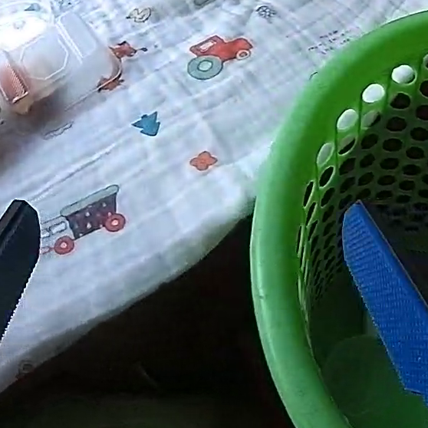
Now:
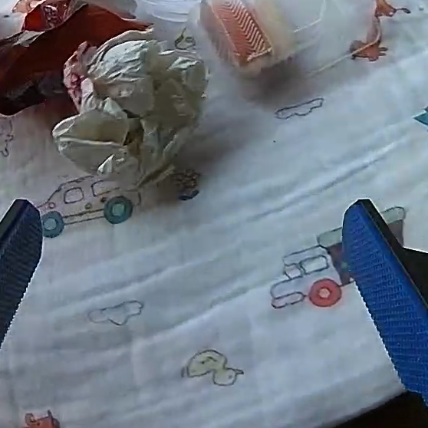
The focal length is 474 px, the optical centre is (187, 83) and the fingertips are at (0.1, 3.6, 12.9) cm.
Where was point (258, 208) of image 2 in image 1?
[25, 196]
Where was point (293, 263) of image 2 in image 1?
[45, 228]
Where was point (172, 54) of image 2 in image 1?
out of view
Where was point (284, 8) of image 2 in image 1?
[39, 64]
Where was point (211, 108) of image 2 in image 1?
[2, 139]
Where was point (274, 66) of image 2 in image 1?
[36, 104]
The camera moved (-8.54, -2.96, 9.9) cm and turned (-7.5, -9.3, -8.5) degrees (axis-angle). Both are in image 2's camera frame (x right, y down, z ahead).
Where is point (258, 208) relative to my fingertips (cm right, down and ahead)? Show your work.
In image 1: (25, 196)
Lens distortion: too large to triangulate
Depth ≈ 18.1 cm
Right of the camera ≈ 2.8 cm
Down from the camera ≈ 4.9 cm
From the fingertips = (right, down, depth) − fingertips = (2.8, 4.9, 18.1) − (0.1, 3.6, 12.9) = (2.7, 1.3, 5.2) cm
Between the fingers? no
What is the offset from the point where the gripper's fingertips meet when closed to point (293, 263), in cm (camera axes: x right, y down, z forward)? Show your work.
In image 1: (45, 228)
Lens distortion: too large to triangulate
Depth ≈ 16.4 cm
Right of the camera ≈ 3.9 cm
Down from the camera ≈ 6.7 cm
From the fingertips = (right, down, depth) − fingertips = (3.9, 6.7, 16.4) − (0.1, 3.6, 12.9) = (3.8, 3.1, 3.5) cm
Between the fingers? no
